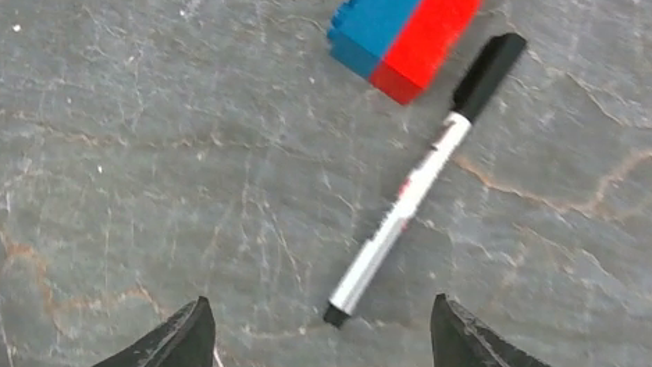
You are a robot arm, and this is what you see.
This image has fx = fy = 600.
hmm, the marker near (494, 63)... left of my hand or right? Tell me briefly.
Should be right.
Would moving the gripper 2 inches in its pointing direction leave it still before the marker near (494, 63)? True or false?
true
